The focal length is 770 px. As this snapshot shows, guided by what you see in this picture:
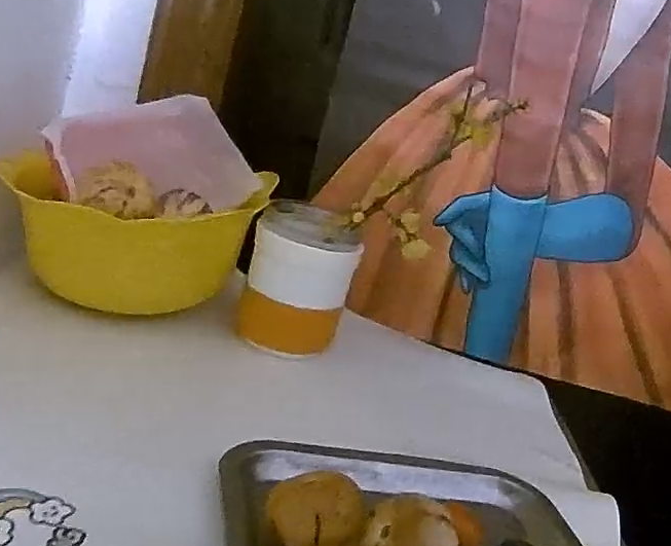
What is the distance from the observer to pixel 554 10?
851mm

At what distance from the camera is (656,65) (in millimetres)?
865

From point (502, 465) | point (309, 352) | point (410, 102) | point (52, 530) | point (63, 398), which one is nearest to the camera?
point (52, 530)

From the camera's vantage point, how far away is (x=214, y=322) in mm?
605

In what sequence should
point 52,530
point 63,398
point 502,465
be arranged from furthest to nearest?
point 502,465 > point 63,398 > point 52,530

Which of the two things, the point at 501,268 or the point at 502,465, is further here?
the point at 501,268

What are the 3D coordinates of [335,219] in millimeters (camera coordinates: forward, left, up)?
(580, 0, 41)

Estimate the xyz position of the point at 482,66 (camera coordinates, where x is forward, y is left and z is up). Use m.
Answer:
(0.872, -0.176, 0.245)

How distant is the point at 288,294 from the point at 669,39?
0.62 m

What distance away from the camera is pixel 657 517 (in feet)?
3.42

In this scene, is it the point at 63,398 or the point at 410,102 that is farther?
the point at 410,102

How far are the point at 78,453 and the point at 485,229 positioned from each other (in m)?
0.65

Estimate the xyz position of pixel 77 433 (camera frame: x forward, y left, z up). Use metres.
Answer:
(0.401, 0.143, -0.088)

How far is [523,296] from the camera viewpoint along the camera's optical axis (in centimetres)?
94.7

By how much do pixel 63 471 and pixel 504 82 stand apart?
69.7cm

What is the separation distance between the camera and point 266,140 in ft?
2.96

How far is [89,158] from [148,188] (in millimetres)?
51

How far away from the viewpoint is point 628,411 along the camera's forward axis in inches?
39.22

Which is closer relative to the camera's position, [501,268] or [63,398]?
[63,398]

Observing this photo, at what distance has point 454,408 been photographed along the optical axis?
581mm

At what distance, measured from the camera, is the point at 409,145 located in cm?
89.9

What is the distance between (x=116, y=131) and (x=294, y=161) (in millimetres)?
374

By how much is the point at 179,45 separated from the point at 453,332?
50.5 cm
